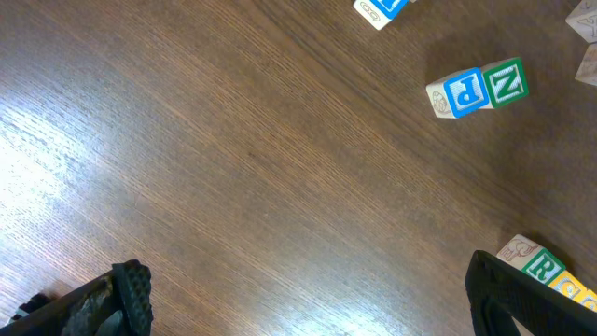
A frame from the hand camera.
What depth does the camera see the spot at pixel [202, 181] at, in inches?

The depth is 10.5in.

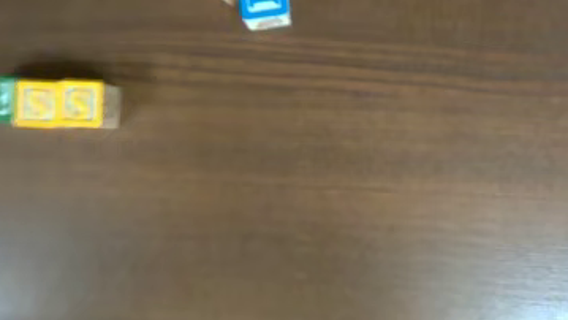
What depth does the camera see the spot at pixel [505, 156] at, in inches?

The depth is 14.1in.

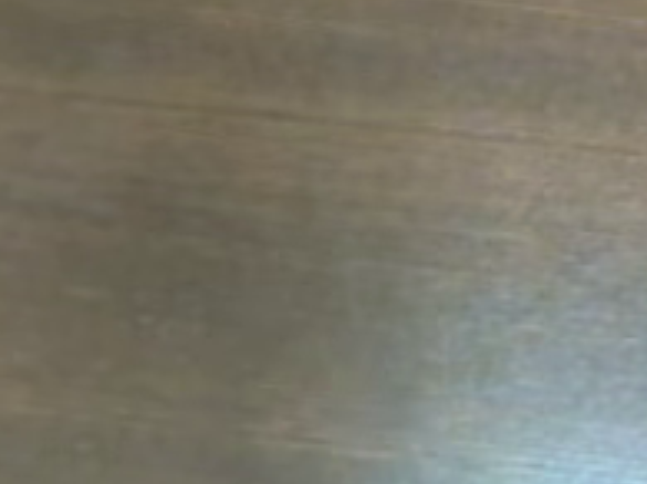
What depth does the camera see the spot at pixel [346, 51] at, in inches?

The depth is 14.5in.

